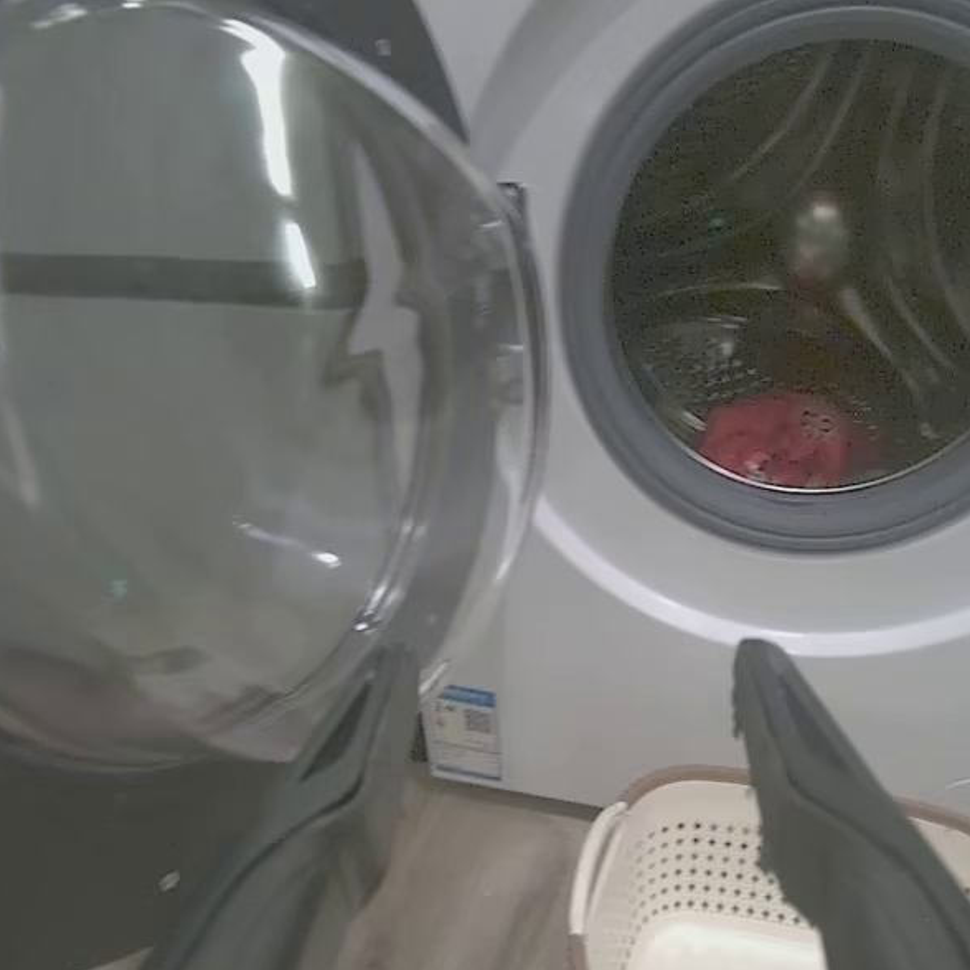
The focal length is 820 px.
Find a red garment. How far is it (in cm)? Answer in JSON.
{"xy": [781, 437], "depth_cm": 55.2}
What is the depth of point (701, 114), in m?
0.455
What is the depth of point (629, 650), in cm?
64.4
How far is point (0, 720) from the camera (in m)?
0.254
